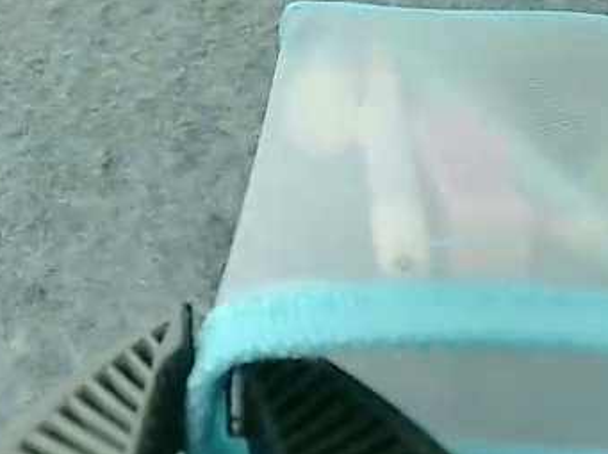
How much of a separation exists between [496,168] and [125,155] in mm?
126

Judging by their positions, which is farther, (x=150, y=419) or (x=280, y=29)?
(x=280, y=29)

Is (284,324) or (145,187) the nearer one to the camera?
(284,324)

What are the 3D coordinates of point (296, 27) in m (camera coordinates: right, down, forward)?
(-0.003, -0.073, 0.292)

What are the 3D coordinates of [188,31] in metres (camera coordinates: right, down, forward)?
(-0.046, -0.077, 0.313)

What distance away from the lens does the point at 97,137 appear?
0.925ft

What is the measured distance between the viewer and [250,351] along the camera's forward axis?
0.366 feet

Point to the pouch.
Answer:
(519,230)

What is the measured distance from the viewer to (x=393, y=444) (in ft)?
0.312

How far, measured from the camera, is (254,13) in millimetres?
316

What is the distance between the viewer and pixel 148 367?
109 mm

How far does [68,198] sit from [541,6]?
186mm

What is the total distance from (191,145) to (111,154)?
0.093 feet

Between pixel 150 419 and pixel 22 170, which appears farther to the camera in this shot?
pixel 22 170

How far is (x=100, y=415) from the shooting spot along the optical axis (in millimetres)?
99

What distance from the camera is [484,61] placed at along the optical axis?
0.865 ft

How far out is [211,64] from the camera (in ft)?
0.985
